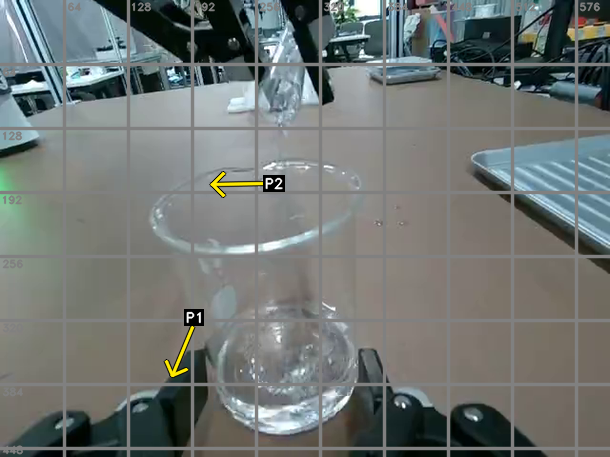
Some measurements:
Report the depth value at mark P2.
163mm
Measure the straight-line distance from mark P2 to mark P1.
80mm
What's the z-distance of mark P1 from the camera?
123mm
